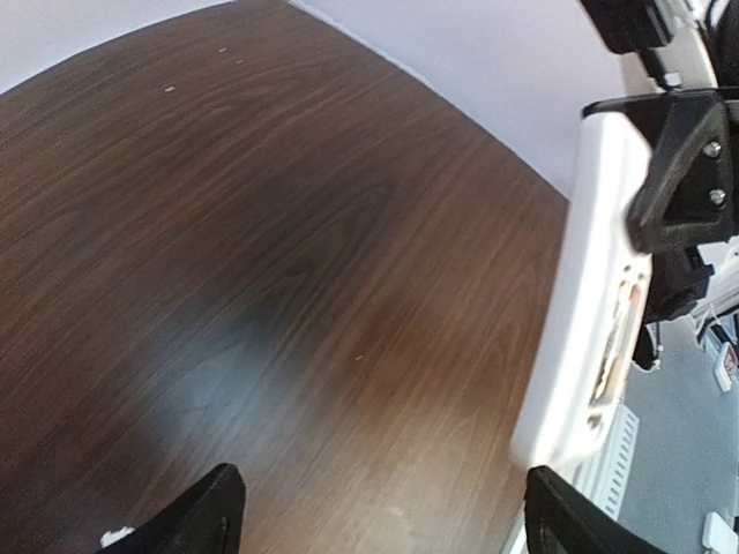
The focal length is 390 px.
Tell me the distance from the camera to the spot at pixel (316, 407). Give it in centimeters. Answer in a sentence.
=> The distance from the camera to the spot at pixel (316, 407) is 27.0cm.
the depth at the spot at pixel (297, 484)? Give it in centimeters. Answer in a sentence.
=> The range from the camera to the spot at pixel (297, 484) is 23.8cm.
Who's farther from the camera here, the spot at pixel (373, 113) or the spot at pixel (424, 291)? Answer in a sentence.
=> Measured from the camera, the farther of the spot at pixel (373, 113) and the spot at pixel (424, 291) is the spot at pixel (373, 113).
Does the camera see the spot at pixel (126, 531) at a greater distance than the spot at pixel (198, 353)?
=> no
